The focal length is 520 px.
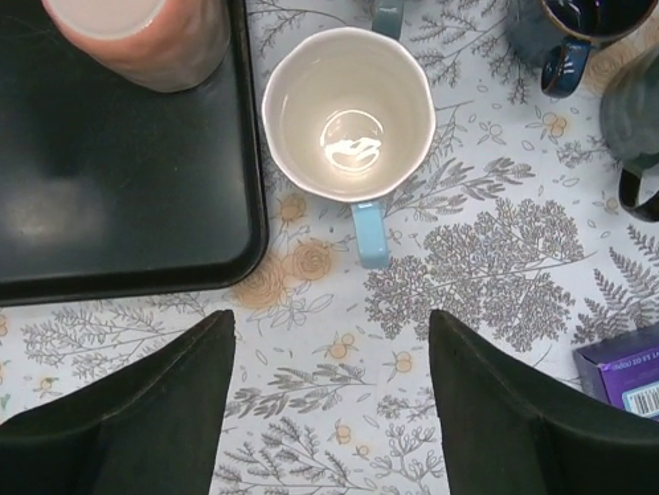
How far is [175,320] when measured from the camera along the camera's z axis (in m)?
0.377

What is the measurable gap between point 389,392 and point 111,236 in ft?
0.750

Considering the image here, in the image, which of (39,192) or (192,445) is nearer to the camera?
(192,445)

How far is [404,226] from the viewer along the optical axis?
362 millimetres

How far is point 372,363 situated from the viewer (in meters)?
0.371

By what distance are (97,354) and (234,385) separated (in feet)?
0.345

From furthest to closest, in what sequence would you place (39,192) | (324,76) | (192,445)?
1. (39,192)
2. (324,76)
3. (192,445)

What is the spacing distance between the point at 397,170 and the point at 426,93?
1.62 inches

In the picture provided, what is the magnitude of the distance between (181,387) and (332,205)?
0.272 meters

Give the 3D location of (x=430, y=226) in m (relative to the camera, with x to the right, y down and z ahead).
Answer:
(0.070, -0.014, 0.361)

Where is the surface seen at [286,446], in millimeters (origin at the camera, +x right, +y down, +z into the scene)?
(-31, 146, 380)

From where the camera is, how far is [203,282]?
35.2 cm

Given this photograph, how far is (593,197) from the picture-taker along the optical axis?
35.2cm

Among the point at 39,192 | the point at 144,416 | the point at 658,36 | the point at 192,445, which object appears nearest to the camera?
the point at 144,416

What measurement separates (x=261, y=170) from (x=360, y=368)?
15.6 centimetres

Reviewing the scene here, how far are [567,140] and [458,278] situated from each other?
0.118 metres

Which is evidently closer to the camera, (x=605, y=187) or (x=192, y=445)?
(x=192, y=445)

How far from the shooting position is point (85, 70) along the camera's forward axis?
0.366 meters

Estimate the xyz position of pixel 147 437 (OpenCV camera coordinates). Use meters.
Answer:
(-0.029, 0.030, 0.082)

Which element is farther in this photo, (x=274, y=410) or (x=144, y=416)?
(x=274, y=410)

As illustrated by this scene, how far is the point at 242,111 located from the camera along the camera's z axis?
358 millimetres

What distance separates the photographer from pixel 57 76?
368 mm

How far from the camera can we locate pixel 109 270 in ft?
1.230
